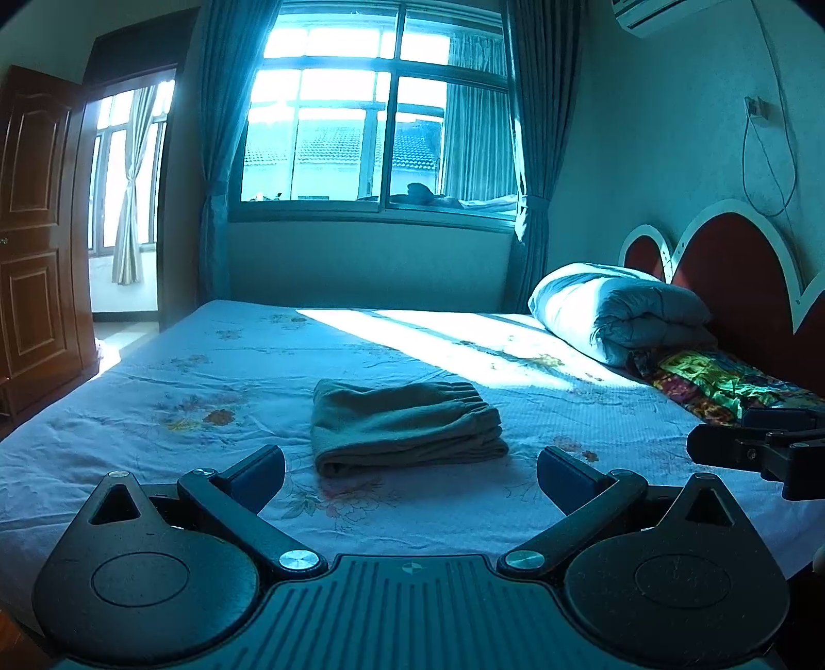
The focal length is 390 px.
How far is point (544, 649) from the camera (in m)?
0.040
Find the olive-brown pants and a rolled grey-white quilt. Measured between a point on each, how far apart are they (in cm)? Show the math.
Olive-brown pants: pixel (408, 428), depth ≈ 56.8 cm
Rolled grey-white quilt: pixel (619, 315), depth ≈ 100.4 cm
Offset across the image ≈ 65.1 cm
Depth offset = 100.4 - 56.8 = 43.6 cm
Distance = √(offset across the image² + depth offset²) = √(65.1² + 43.6²) = 78.4 cm
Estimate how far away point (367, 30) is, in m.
1.624
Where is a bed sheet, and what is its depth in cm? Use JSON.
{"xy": [155, 382], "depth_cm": 69.7}
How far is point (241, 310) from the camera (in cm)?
135.7
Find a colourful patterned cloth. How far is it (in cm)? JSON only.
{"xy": [722, 387], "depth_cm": 72.9}
